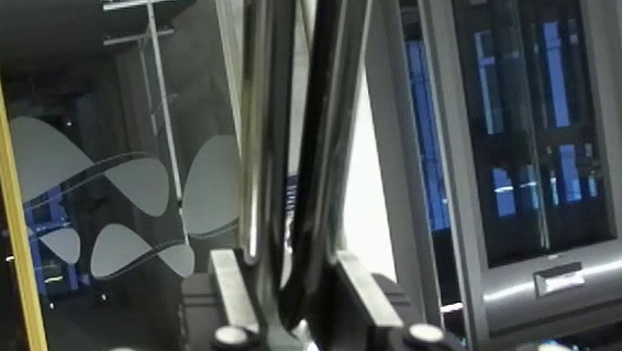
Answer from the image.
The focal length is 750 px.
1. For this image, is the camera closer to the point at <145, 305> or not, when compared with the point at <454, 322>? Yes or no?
yes
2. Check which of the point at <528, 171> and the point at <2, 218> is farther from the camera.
The point at <528, 171> is deeper.
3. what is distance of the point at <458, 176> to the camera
Roughly 5.18 meters from the viewpoint.
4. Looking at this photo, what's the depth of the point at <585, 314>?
Maybe 5.61 meters.
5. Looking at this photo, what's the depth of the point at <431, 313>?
About 4.97 meters.
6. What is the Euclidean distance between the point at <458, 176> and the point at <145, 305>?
Around 2.19 meters.
